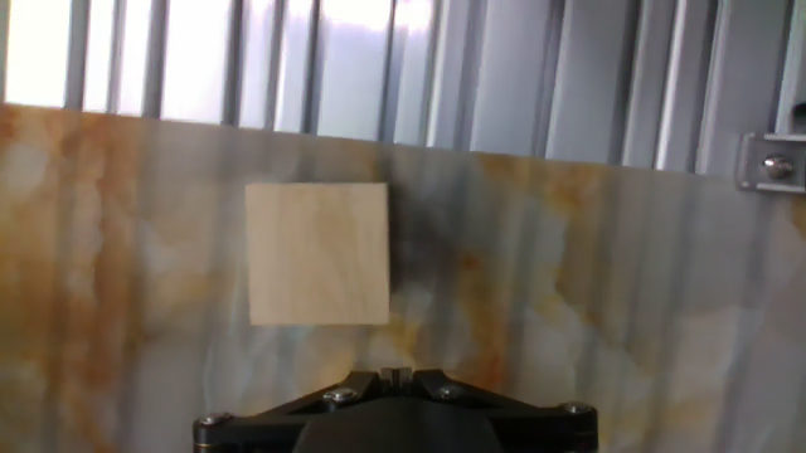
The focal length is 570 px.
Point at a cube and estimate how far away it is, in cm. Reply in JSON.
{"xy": [319, 256], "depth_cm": 24.0}
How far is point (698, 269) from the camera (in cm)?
30.0
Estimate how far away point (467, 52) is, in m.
0.291
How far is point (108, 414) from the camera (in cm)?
30.2
